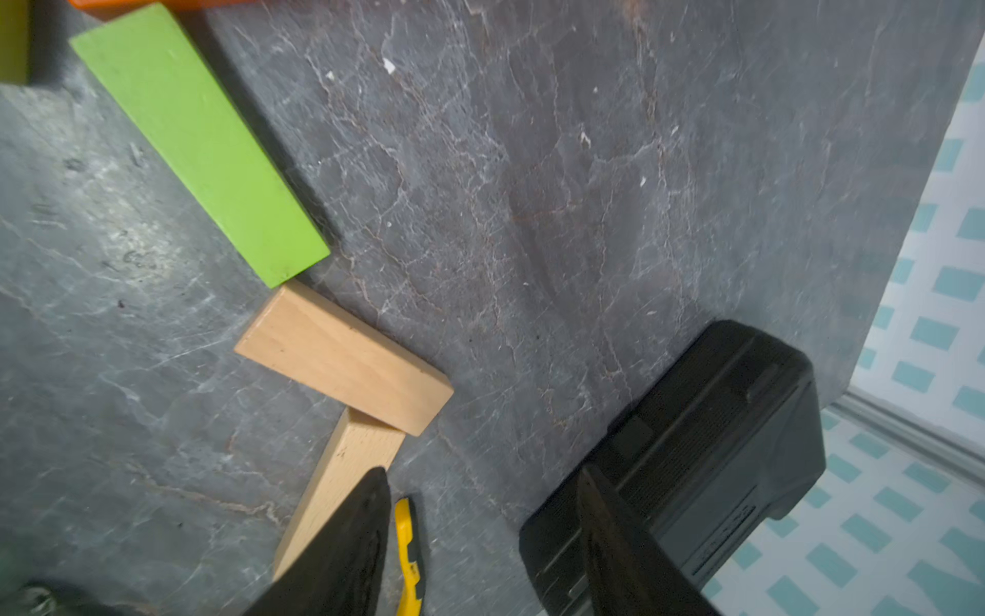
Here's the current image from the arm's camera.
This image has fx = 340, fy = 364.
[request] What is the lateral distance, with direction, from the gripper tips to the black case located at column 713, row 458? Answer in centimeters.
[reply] right by 14.6 cm
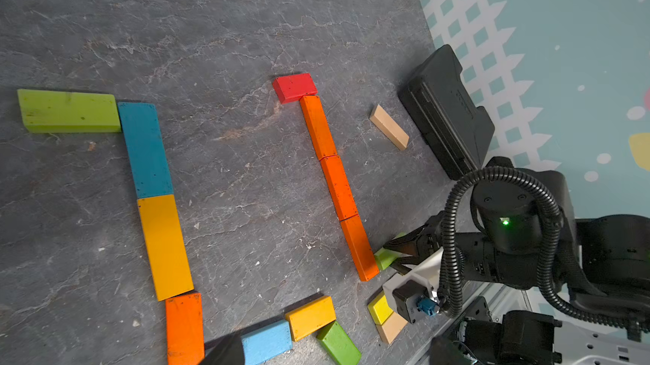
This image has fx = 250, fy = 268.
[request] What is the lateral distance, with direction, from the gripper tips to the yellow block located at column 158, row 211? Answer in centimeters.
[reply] left by 16.6 cm
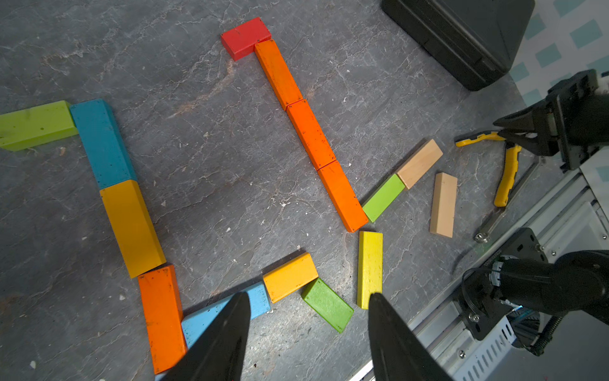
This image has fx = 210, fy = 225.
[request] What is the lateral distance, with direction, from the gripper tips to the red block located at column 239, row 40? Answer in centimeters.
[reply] left by 8.8 cm
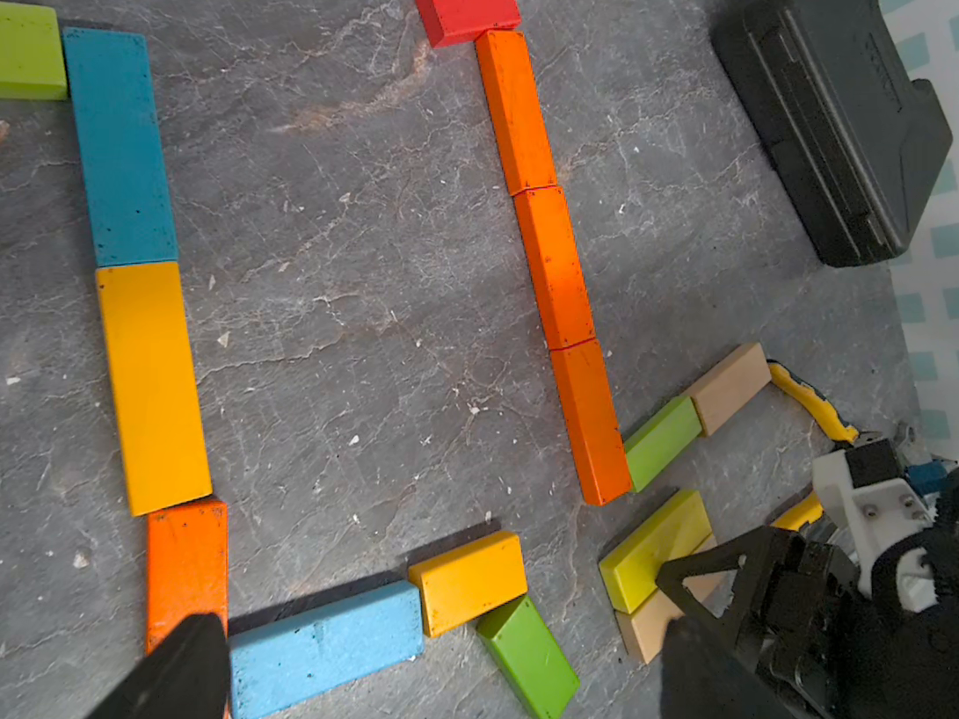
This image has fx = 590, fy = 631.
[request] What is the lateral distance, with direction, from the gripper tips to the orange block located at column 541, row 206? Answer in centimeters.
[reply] right by 6.0 cm
